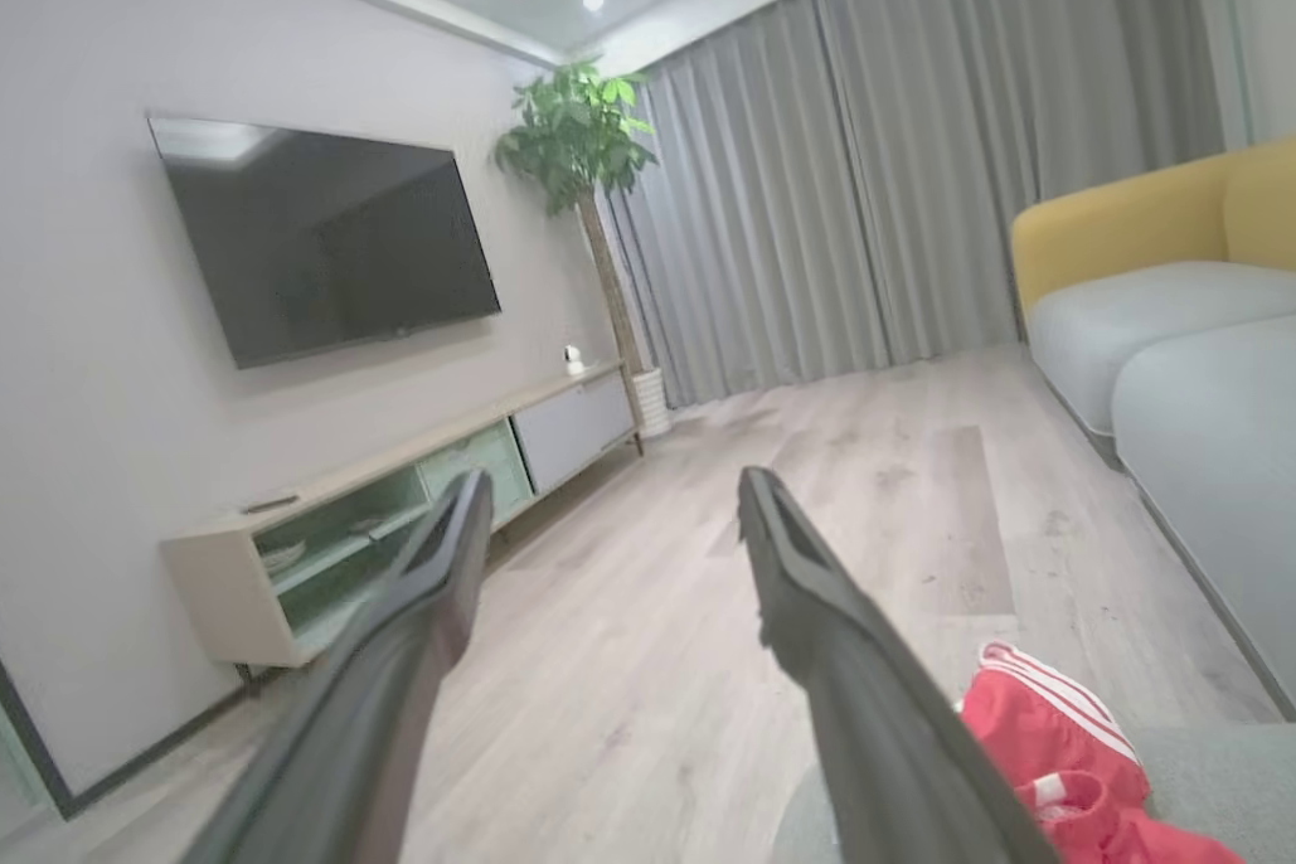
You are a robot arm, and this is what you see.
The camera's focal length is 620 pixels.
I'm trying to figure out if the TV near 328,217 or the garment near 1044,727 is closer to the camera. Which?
Closer: the garment

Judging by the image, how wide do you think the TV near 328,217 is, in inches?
It measures about 28.1 inches.

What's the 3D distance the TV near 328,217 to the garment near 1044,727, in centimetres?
My estimate is 226.1 centimetres.

